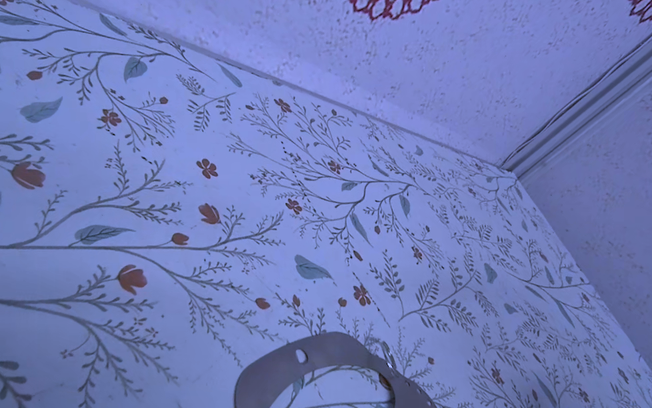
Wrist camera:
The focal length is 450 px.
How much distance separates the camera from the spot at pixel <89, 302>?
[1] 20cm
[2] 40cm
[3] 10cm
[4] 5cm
1
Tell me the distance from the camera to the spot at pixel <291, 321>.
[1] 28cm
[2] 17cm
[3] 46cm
1
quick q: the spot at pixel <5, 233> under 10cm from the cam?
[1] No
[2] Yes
1
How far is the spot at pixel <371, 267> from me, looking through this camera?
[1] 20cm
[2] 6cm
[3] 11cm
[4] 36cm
4
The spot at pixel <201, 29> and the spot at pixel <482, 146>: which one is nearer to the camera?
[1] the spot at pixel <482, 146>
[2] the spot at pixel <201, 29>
2
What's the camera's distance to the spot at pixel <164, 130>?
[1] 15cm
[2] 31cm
2
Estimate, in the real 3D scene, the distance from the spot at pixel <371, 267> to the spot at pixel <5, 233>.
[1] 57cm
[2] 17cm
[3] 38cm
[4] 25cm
4
